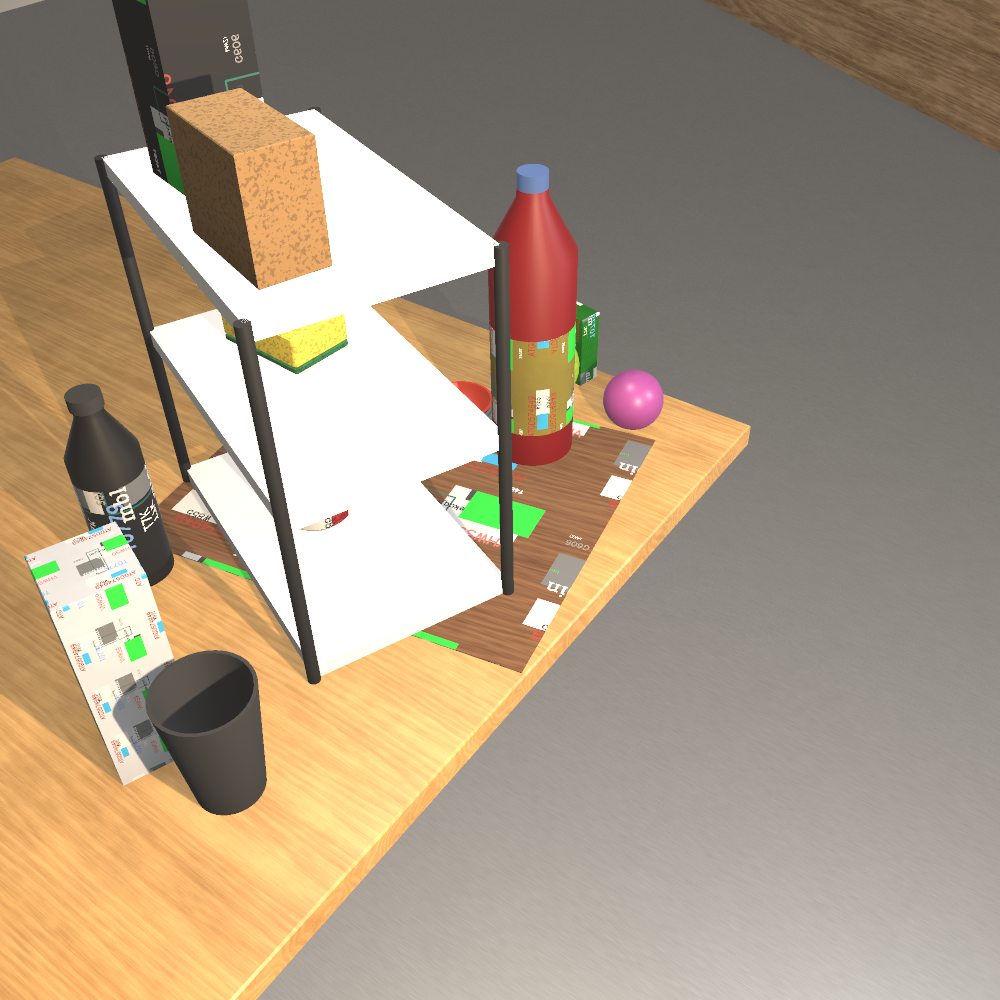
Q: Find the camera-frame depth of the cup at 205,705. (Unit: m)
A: Roughly 0.81m.
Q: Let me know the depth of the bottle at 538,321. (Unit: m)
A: Roughly 1.02m.
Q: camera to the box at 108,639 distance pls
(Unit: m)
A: Roughly 0.74m.
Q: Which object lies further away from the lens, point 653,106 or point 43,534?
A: Point 653,106.
